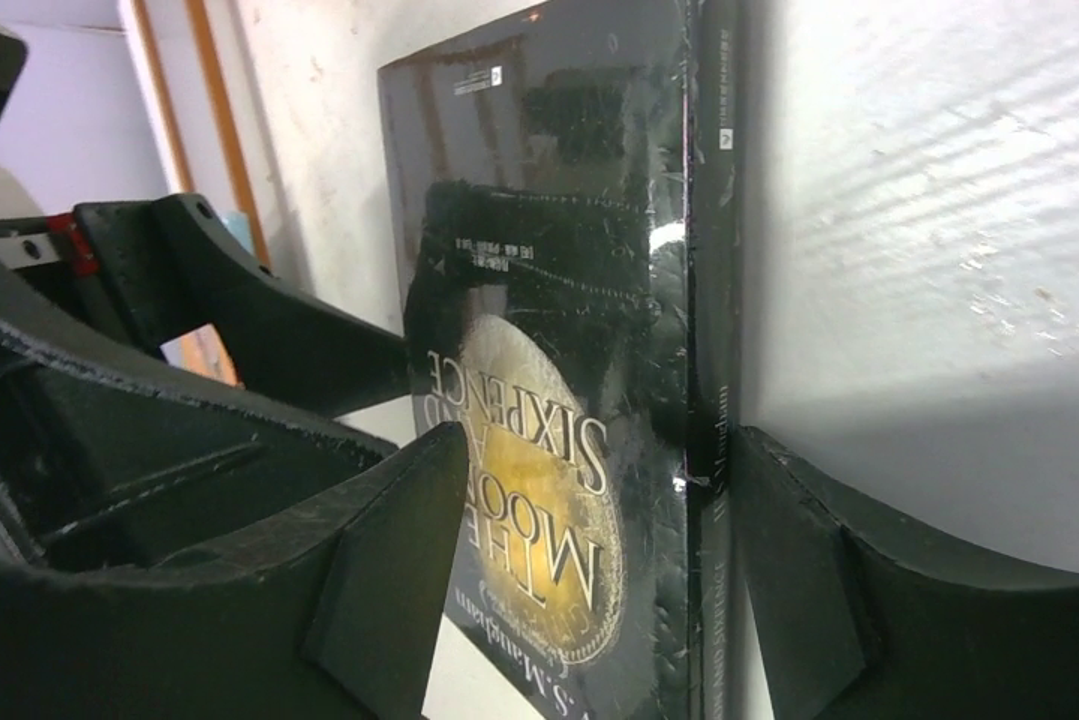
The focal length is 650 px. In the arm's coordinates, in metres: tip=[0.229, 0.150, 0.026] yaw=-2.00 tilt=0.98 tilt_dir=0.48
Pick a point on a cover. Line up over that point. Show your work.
Cover: pixel (561, 119)
Going straight down, the gripper lands at: (617, 431)
Offset right in the picture ≈ -0.024 m
Offset up in the picture ≈ 0.068 m
Picture right, in the arm's axes = (cos(yaw), sin(yaw)) = (cos(-2.00), sin(-2.00)) = (-0.416, -0.909)
Picture up, in the arm's axes = (-sin(yaw), cos(yaw)) = (0.909, -0.416)
Move = offset right · picture right + offset up · picture up = -0.024 · (-0.416, -0.909) + 0.068 · (0.909, -0.416) = (0.072, -0.006) m
Target = tip + move = (0.229, 0.150) + (0.072, -0.006) = (0.301, 0.144) m
Distance to move = √(0.072² + (-0.006)²) = 0.072 m
Lined up already (within 0.02 m)? 0.072 ≥ 0.02, so no
